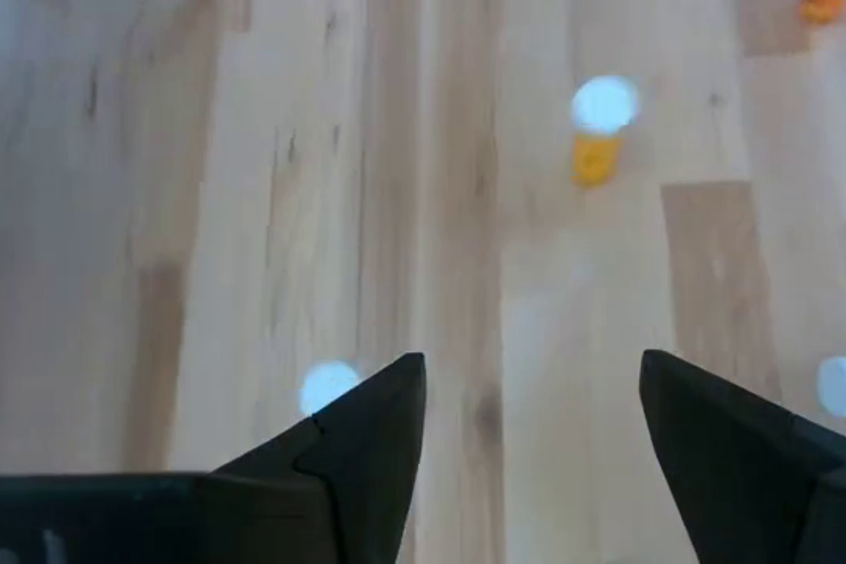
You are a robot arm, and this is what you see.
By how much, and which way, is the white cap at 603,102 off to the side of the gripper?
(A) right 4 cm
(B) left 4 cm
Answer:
A
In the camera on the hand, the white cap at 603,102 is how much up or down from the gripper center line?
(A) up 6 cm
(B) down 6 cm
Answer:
A
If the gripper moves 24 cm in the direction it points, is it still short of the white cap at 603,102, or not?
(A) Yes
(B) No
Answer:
B
